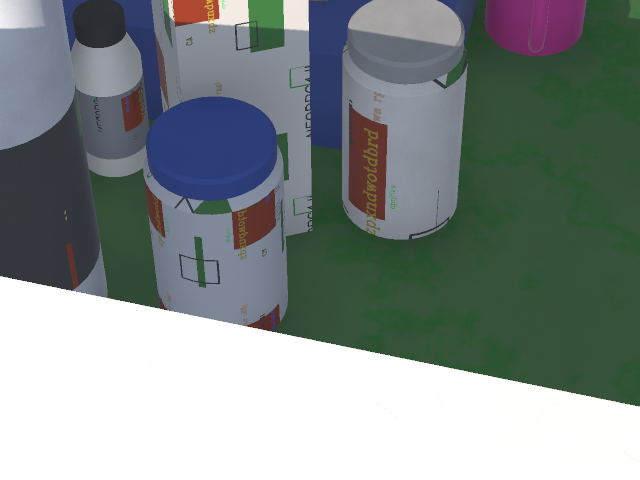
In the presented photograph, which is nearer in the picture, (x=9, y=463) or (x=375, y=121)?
(x=9, y=463)

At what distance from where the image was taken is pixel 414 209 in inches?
35.72

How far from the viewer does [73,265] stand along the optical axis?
842 millimetres

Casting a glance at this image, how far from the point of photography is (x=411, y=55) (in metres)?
0.838

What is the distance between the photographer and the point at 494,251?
925mm

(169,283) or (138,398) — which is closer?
(138,398)

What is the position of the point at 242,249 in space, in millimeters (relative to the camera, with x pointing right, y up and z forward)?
(-40, -5, 814)

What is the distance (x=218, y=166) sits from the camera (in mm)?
787

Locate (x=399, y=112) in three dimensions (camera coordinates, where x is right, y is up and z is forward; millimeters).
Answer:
(43, 69, 853)

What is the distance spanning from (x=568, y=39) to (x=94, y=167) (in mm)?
328

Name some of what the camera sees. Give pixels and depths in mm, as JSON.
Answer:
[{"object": "bottle", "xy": [109, 89], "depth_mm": 922}]

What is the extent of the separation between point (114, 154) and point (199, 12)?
183 millimetres

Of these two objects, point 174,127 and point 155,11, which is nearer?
point 174,127

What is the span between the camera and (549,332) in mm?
881

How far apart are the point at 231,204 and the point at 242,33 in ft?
0.306

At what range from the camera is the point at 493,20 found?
105.2cm

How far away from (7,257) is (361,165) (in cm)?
20.9

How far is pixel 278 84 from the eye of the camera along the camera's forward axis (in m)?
0.849
